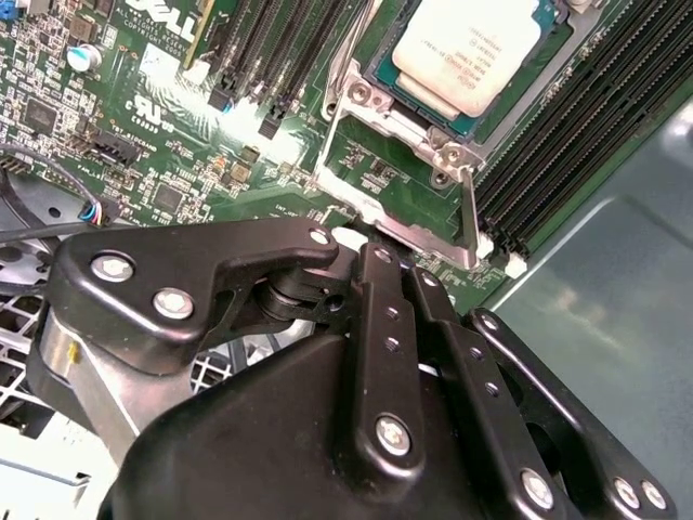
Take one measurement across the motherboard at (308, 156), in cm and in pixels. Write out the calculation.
True size ≈ 25.1 cm
Endpoints: (47, 156), (626, 156)
Size in pixels = 626 − 47 = 579 px
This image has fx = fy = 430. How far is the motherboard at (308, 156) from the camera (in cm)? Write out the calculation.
Distance = focal length × true size ÷ size in pixels = 430 × 25.1 ÷ 579 = 18.6 cm
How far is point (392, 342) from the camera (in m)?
0.09
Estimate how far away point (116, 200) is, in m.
0.20
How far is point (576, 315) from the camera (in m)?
0.17
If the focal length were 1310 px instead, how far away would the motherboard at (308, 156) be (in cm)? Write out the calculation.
Distance = focal length × true size ÷ size in pixels = 1310 × 25.1 ÷ 579 = 56.8 cm
